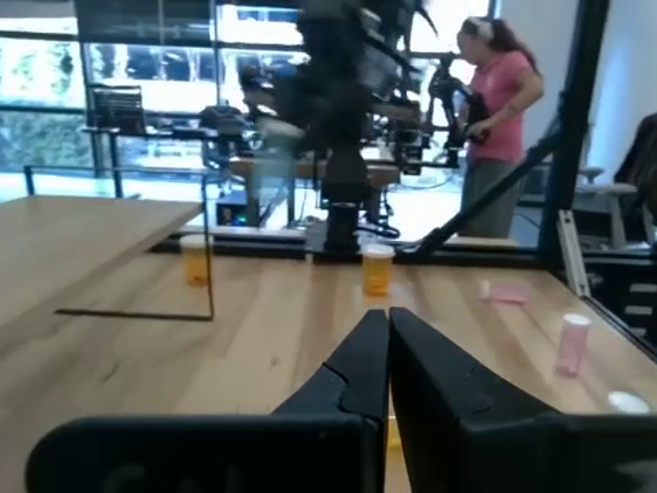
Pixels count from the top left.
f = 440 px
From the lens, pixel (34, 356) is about 462 millimetres away.
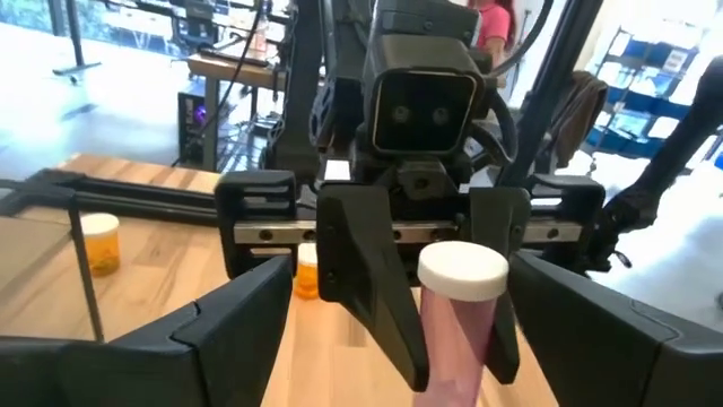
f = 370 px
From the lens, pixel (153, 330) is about 63 millimetres away.
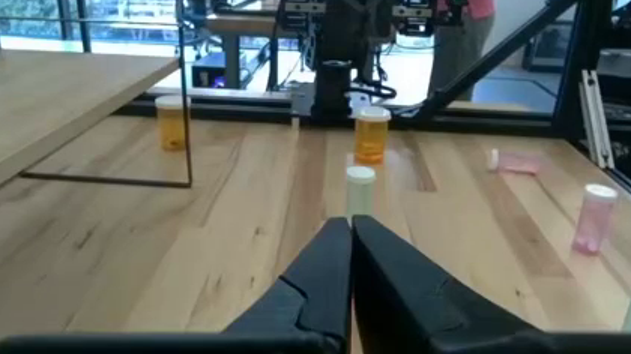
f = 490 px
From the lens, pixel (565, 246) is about 468 millimetres away.
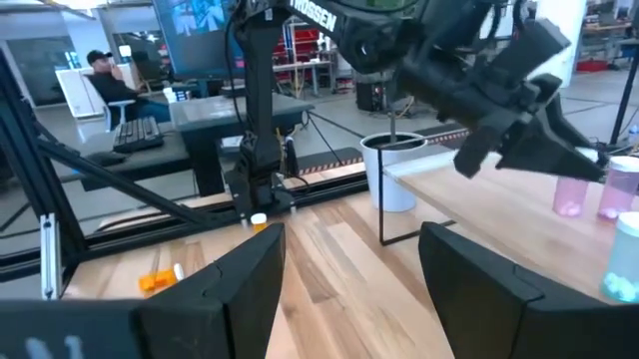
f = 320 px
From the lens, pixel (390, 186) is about 645 millimetres away.
